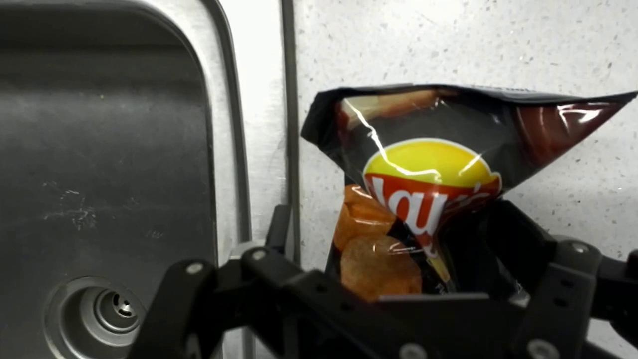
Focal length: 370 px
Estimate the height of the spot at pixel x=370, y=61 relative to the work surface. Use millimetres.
0 mm
